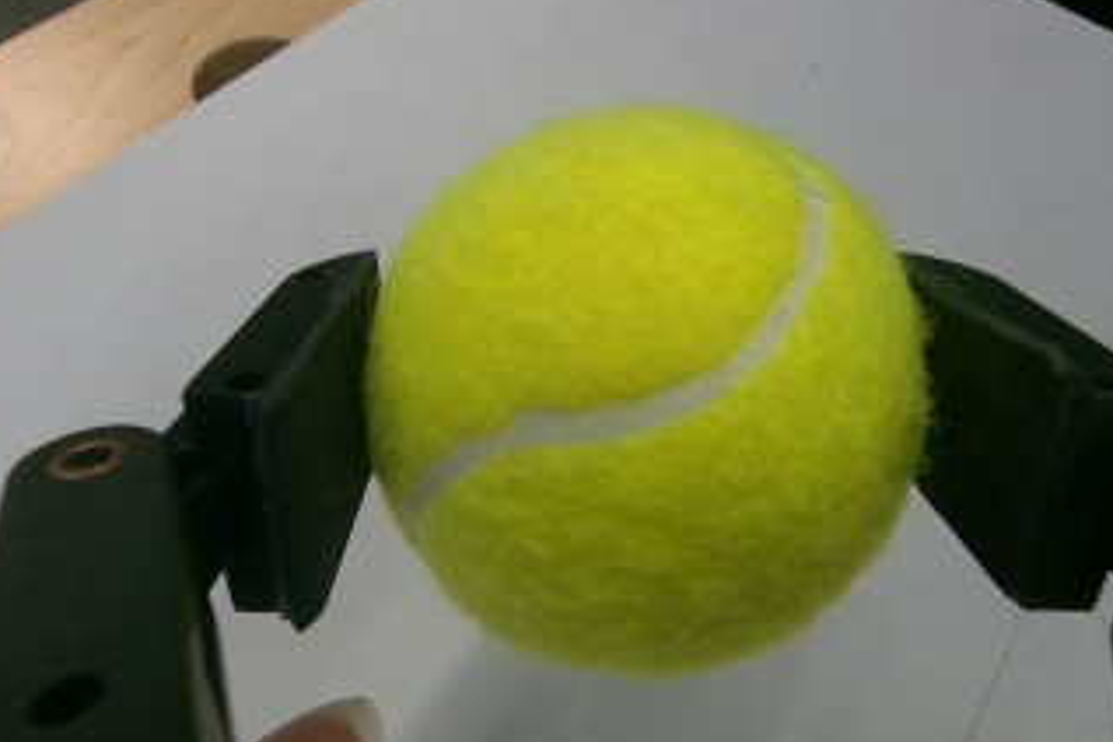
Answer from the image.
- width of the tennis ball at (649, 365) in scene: 6.7 centimetres
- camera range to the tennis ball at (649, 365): 7.7 centimetres
